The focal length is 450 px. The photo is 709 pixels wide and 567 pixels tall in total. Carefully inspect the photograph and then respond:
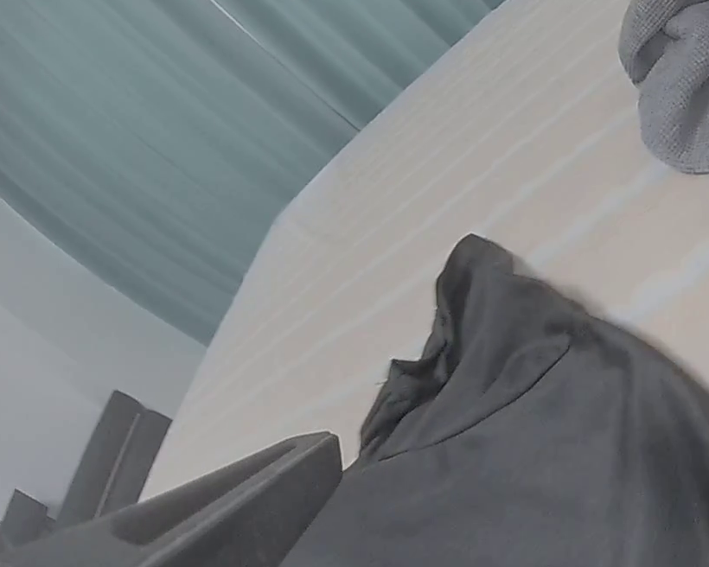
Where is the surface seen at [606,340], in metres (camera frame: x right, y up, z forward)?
(0.104, -0.027, 0.170)

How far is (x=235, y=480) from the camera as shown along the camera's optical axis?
82 millimetres

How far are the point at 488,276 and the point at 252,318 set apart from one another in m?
0.684

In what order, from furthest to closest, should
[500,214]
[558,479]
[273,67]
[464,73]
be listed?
[273,67]
[464,73]
[500,214]
[558,479]

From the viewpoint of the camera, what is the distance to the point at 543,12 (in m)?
0.561

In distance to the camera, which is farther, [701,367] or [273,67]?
[273,67]

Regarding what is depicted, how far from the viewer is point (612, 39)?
328 millimetres

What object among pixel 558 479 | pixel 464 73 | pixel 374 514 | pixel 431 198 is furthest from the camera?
pixel 464 73

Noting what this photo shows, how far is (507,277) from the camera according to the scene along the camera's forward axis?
24.5cm

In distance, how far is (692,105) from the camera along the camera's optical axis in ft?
0.570

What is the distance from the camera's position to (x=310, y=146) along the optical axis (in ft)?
5.318

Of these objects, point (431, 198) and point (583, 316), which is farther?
point (431, 198)

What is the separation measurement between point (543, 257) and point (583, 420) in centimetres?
11.7

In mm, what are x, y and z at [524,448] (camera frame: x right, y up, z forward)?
(71, -76, 188)

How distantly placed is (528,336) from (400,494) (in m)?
0.113

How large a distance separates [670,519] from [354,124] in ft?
5.056

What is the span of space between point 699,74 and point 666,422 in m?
0.183

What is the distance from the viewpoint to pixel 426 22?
48.01 inches

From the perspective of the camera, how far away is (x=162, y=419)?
2.305 meters

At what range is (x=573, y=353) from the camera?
18.8 cm

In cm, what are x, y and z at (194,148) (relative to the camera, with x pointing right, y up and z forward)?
(-63.5, 49.1, 174.0)

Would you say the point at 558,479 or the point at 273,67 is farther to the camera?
the point at 273,67

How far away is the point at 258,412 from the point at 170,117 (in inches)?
57.85
